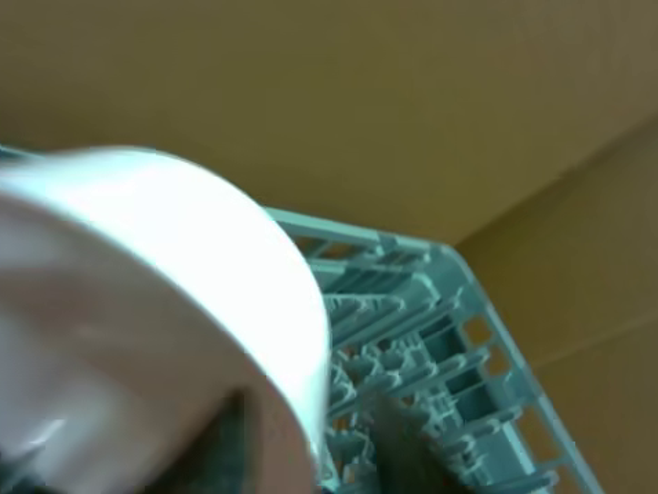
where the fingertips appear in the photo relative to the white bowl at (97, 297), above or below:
below
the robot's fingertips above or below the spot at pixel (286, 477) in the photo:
above
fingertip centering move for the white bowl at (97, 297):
6.2 cm to the left, then 0.2 cm up
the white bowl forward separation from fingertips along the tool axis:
4.2 cm
